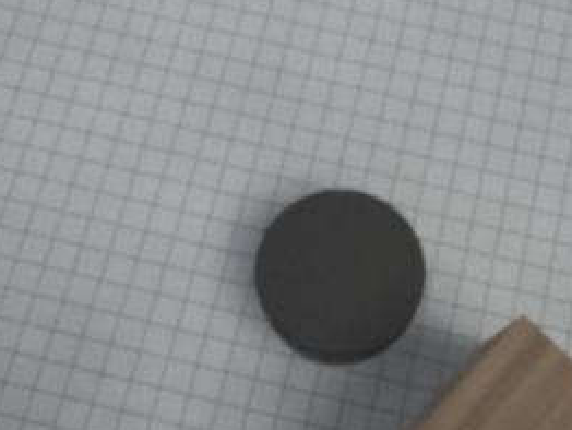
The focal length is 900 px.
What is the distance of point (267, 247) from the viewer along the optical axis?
0.24m

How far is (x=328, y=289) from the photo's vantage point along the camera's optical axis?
238 millimetres

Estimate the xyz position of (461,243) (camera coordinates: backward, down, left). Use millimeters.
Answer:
(-263, 8, -52)

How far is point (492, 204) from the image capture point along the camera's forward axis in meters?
0.27

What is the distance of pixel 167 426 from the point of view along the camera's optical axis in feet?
0.83

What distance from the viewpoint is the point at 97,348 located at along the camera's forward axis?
0.26 meters

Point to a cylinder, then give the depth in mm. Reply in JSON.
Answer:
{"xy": [339, 276], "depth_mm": 239}

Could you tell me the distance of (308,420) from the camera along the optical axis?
252mm

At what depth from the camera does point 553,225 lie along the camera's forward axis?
263 millimetres

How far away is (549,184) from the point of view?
267 mm
